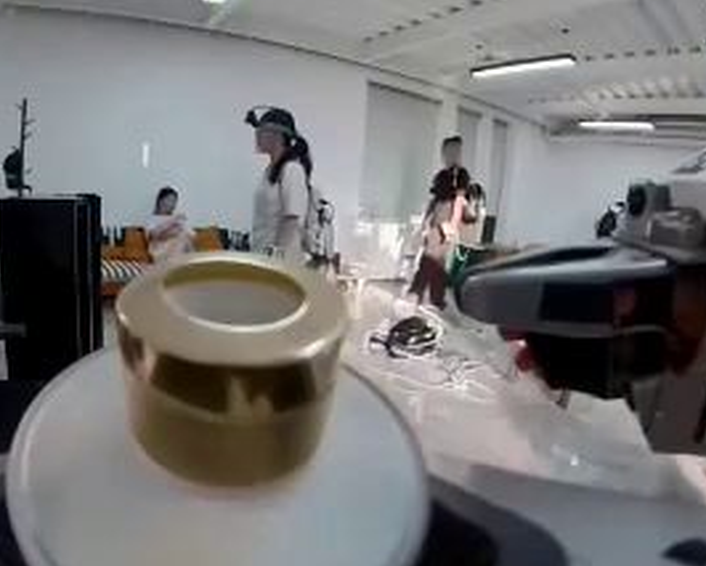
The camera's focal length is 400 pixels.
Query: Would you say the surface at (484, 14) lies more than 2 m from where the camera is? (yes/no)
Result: Yes
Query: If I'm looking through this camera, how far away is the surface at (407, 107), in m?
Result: Around 5.554 m
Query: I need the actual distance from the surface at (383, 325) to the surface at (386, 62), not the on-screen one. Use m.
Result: Around 3.455 m
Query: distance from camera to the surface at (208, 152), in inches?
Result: Around 152.7 in
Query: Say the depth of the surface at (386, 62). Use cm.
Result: Around 502.6 cm
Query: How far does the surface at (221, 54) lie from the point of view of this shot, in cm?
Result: Around 369.7 cm
